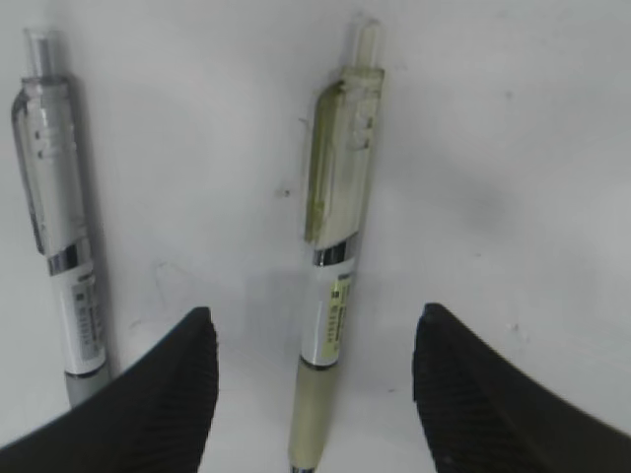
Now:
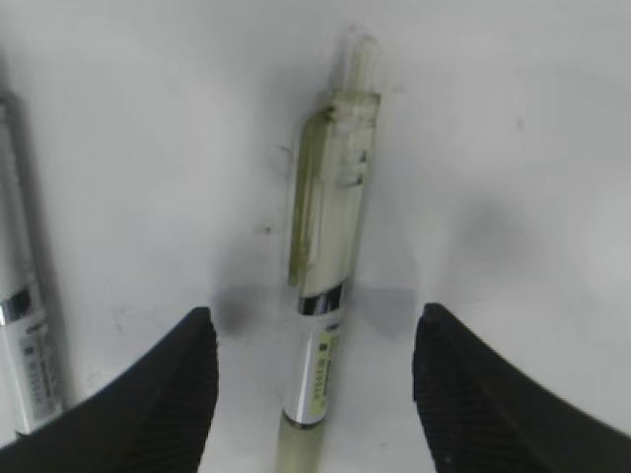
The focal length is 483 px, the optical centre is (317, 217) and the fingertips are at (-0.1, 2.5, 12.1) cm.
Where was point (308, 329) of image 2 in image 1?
[322, 278]
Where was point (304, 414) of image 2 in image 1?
[318, 356]
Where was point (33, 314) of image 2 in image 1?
[83, 265]
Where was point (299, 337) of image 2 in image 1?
[313, 285]
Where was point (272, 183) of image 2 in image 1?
[290, 151]
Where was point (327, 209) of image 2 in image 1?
[338, 171]
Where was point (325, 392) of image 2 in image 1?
[338, 336]
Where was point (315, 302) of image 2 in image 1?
[328, 253]
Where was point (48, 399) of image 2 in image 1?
[94, 343]
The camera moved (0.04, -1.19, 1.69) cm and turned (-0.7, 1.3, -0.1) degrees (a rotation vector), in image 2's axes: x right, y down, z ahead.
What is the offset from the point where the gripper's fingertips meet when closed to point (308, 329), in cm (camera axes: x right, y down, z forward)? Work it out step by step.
Match in image 1: (322, 278)
Lens distortion: small
Corrected for the turn = (322, 278) rotated by (0.7, -1.3, 0.1) degrees = (311, 272)
Parallax in y = 272 - 329 = -57 px
Pixels from centre = 272 - 217 = 55 px
Depth = (focal length * move down - pixels from centre * move ahead) / parallax = (483 * (-1.19) - 55 * 1.69) / (-57) = (-574.77 - 92.95) / (-57) = -667.72 / (-57) = 11.7 cm
Right of the camera = (x - centre x) * depth / focal length = (308 - 317) * 11.7 / 483 = -0.2 cm
Down from the camera = (y - centre y) * depth / focal length = (329 - 217) * 11.7 / 483 = 2.7 cm
From the fingertips = (right, down, depth) - fingertips = (-0.2, 2.7, 11.7) - (-0.1, 2.5, 12.1) = (-0.1, 0.2, -0.4) cm
Between the fingers? yes
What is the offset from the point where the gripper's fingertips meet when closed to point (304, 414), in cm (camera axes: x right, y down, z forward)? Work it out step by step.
Match in image 1: (318, 356)
Lens distortion: small
Corrected for the turn = (318, 356) rotated by (0.7, -1.3, 0.1) degrees = (307, 350)
Parallax in y = 350 - 414 = -64 px
Pixels from centre = 350 - 217 = 133 px
Depth = (focal length * move down - pixels from centre * move ahead) / parallax = (483 * (-1.19) - 133 * 1.69) / (-64) = (-574.77 - 224.77) / (-64) = -799.54 / (-64) = 12.5 cm
Right of the camera = (x - centre x) * depth / focal length = (304 - 317) * 12.5 / 483 = -0.3 cm
Down from the camera = (y - centre y) * depth / focal length = (414 - 217) * 12.5 / 483 = 5.1 cm
From the fingertips = (right, down, depth) - fingertips = (-0.3, 5.1, 12.5) - (-0.1, 2.5, 12.1) = (-0.2, 2.6, 0.4) cm
Between the fingers? no
